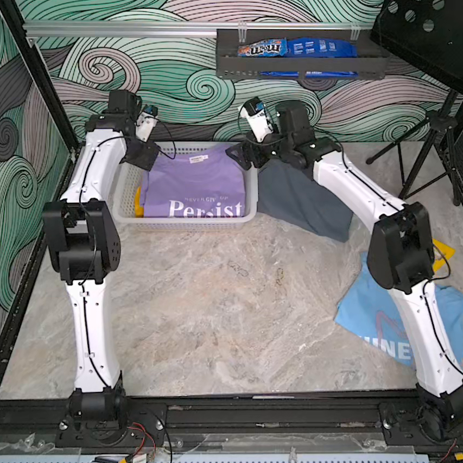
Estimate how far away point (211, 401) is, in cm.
78.5
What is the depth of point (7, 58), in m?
0.944
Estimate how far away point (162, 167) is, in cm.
109.0
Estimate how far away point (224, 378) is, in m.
0.807
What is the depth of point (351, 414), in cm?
76.9
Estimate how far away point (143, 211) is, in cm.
98.5
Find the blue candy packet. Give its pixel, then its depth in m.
(312, 47), 0.937 m
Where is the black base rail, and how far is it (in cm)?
(136, 422), 74.0 cm
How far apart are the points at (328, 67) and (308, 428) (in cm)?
75.8
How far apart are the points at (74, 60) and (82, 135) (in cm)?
27.7
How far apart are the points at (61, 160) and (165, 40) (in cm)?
51.2
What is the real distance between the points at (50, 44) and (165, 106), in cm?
33.8
